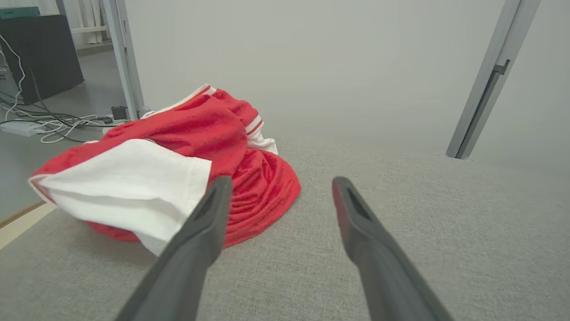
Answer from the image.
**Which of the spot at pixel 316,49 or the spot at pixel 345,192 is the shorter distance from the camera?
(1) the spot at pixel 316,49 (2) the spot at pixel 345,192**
2

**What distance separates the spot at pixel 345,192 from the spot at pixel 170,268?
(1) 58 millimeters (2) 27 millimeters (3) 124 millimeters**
1

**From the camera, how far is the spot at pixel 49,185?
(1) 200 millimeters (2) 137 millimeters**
1

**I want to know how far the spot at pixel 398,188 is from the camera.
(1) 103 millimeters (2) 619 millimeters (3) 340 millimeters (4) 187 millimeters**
3

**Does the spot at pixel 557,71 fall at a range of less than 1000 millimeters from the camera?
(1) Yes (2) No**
1

